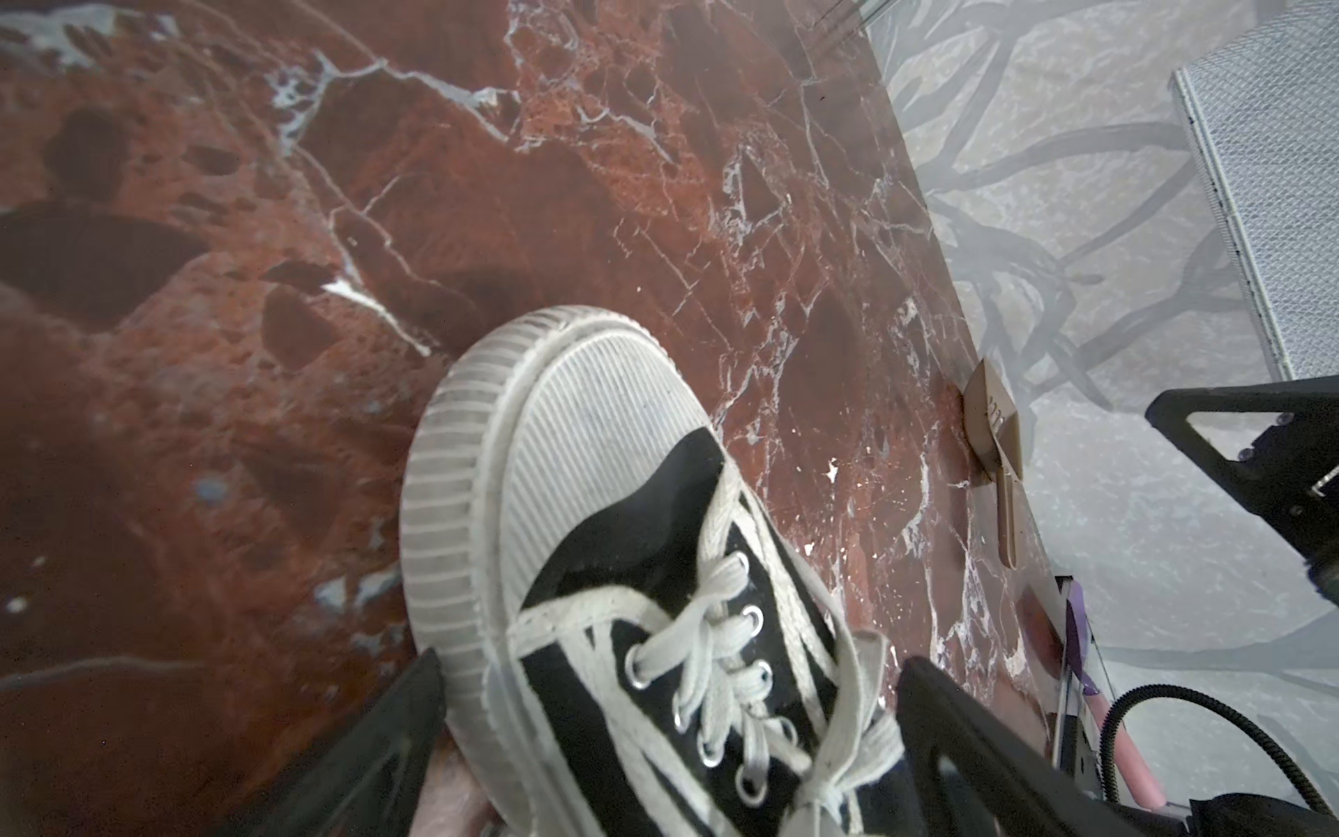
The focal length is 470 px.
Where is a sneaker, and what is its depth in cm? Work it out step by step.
Position in the image: (662, 675)
Edge pixels: (463, 752), (769, 518)
Span in the image = √((769 − 463)² + (752 − 518)²) = 385 px
Actual span ≈ 9.3 cm
Depth = focal length × actual span ÷ span in the image = 470 × 9.3 ÷ 385 = 11.4 cm
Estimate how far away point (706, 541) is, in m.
0.124
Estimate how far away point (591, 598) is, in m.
0.100
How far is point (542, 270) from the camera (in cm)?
16.1
